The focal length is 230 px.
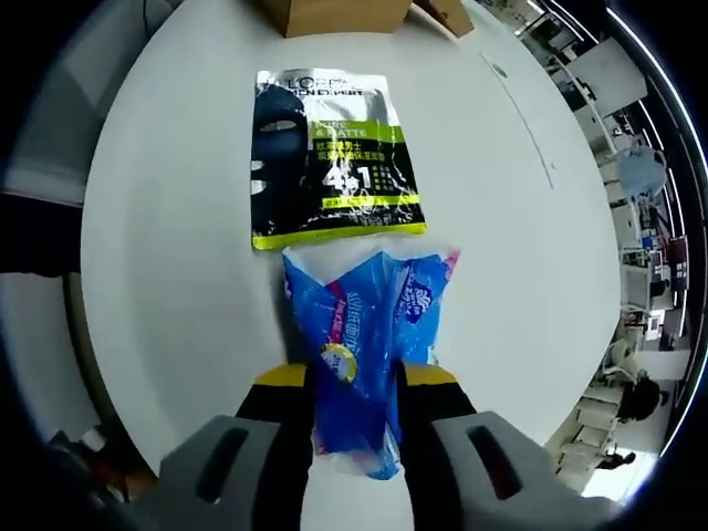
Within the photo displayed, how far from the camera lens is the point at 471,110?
21.0 cm

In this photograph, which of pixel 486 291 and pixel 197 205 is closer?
pixel 197 205

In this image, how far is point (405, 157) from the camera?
16.9cm

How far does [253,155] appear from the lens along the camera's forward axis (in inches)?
5.55

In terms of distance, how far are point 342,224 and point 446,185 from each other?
10.1cm

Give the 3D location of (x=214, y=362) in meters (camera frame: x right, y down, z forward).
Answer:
(-0.093, 0.067, 0.123)

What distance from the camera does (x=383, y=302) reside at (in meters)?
0.096

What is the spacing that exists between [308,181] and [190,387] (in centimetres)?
16.8

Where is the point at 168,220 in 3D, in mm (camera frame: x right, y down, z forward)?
(-130, -29, 123)

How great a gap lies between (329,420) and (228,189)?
0.493ft

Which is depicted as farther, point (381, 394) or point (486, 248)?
point (486, 248)

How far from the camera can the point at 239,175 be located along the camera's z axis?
13.9 centimetres

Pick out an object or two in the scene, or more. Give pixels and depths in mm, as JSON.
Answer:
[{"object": "blue soft tissue pack", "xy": [365, 321], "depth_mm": 95}, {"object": "black-and-green face-mask sachet", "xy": [326, 155], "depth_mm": 152}]

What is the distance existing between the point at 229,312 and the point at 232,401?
6.4cm

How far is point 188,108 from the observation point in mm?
129

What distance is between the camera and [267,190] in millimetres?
141

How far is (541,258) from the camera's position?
0.703ft

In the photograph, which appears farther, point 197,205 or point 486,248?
point 486,248
